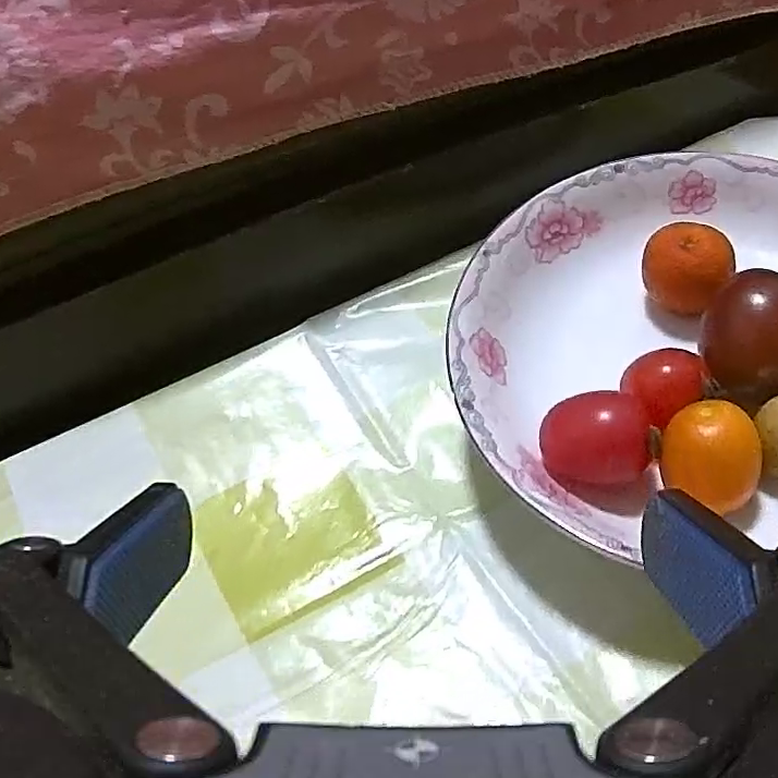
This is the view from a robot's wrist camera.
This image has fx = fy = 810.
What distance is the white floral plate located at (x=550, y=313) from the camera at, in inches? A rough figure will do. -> 11 in
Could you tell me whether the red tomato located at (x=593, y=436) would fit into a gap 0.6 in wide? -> Nope
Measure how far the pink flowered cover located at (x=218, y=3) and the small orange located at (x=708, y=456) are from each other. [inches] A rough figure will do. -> 8 in
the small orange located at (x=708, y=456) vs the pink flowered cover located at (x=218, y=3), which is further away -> The pink flowered cover
